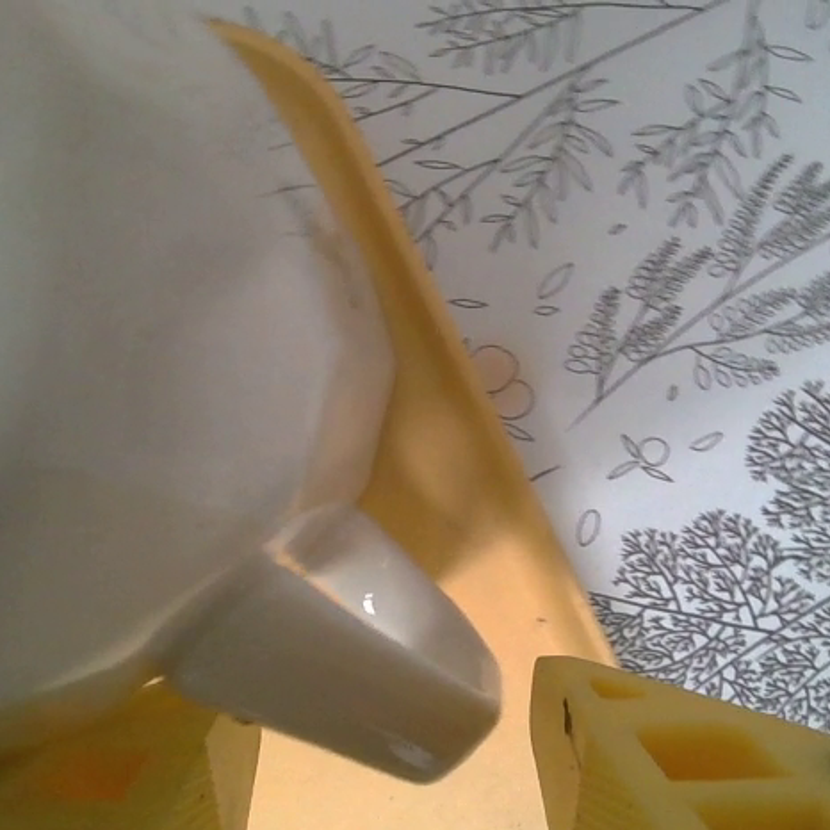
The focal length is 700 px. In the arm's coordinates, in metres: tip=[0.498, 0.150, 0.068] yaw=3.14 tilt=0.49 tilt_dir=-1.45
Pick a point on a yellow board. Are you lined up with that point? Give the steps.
Yellow board: pixel (435, 481)
Going straight down, the gripper lands at: (408, 613)
Error right in the image: about 0.006 m
Error up in the image: about 0.027 m
Image right, in the arm's axes = (cos(yaw), sin(yaw)) = (cos(3.14), sin(3.14)) = (-1.000, 0.002)
Image up, in the arm's axes = (-sin(yaw), cos(yaw)) = (-0.002, -1.000)
Move = error right * image right + error up * image up = 0.006 * (-1.000, 0.002) + 0.027 * (-0.002, -1.000) = (-0.006, -0.027) m
New position = tip + move = (0.498, 0.150) + (-0.006, -0.027) = (0.492, 0.123) m
Distance to move = sqrt((-0.006)^2 + (-0.027)^2) = 0.028 m
Lined up (within 0.02 m)? 0.028 >= 0.02, so no
